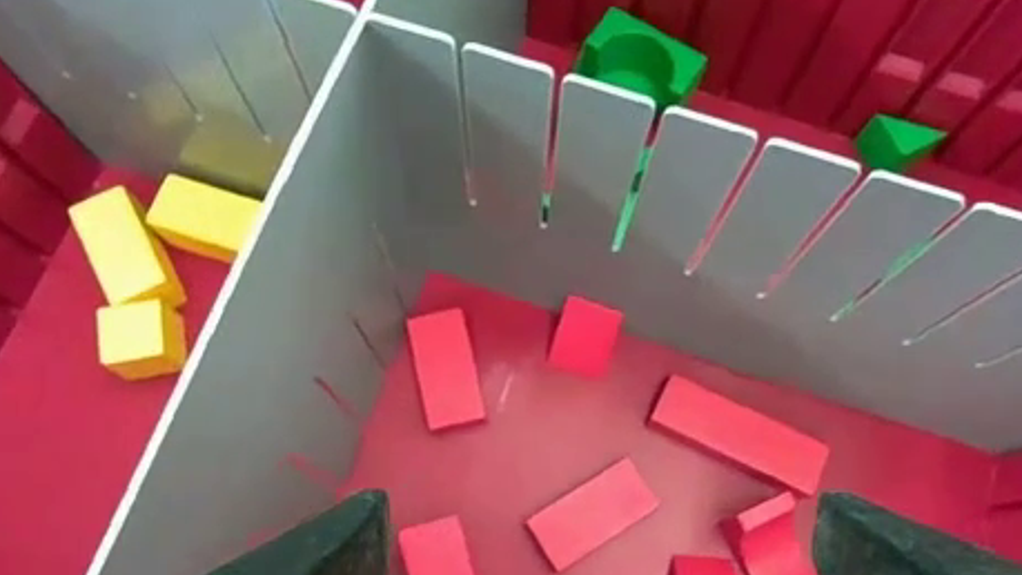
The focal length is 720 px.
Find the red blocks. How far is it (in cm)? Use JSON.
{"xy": [595, 513], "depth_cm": 35.7}
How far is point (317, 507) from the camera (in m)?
0.335
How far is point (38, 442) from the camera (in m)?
0.368
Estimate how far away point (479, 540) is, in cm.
36.7
